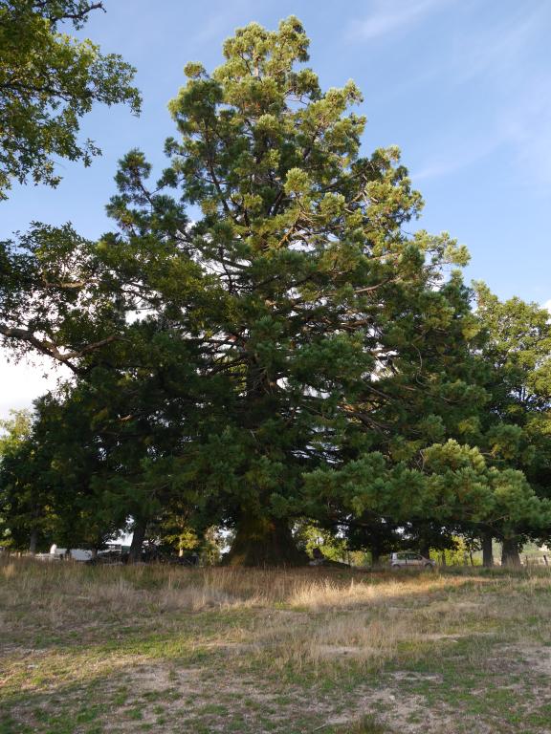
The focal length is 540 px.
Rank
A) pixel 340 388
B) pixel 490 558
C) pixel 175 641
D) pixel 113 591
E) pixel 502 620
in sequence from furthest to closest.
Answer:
pixel 490 558 → pixel 340 388 → pixel 113 591 → pixel 502 620 → pixel 175 641

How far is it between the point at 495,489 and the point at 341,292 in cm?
652

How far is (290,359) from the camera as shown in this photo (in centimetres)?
1460

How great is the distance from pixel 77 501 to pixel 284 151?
1296 cm

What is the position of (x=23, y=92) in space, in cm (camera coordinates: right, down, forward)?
(-440, -480, 950)

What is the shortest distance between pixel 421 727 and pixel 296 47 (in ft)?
70.5

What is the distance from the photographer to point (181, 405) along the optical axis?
16.8 meters

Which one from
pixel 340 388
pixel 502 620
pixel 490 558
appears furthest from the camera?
pixel 490 558

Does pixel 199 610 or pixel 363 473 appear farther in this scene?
pixel 363 473

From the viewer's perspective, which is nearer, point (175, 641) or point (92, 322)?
point (175, 641)

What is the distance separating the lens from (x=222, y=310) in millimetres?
14141

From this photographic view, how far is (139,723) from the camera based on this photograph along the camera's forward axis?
4.61 m

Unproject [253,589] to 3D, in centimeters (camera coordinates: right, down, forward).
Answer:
(-50, 515, 1262)

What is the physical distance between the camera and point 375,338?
1733cm

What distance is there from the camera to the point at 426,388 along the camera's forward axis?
1656 cm

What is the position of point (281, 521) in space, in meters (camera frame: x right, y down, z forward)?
(0.21, 5.24, 18.47)

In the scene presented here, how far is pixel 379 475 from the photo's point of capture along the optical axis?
13227mm

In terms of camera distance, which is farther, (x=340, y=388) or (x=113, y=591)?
(x=340, y=388)

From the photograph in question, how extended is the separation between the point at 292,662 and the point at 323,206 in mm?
12051

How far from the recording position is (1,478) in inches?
1216

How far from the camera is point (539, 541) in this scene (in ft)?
99.3

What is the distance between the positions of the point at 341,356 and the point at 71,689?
383 inches

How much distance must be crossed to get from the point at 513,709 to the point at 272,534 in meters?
13.7
